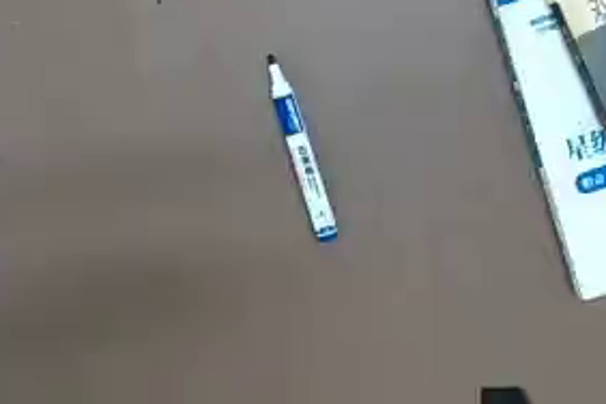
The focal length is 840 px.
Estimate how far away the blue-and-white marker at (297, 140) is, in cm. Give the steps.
Physical size ≈ 13.6 cm
Endpoints: (270, 55), (329, 240)
Apparent size = √((329 - 270)² + (240 - 55)²) = 194 px
Distance = focal length · physical size / apparent size = 840 · 13.6 / 194 = 58.9 cm
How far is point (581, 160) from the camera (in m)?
0.59
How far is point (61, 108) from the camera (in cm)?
58.7
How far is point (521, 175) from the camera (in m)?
0.60
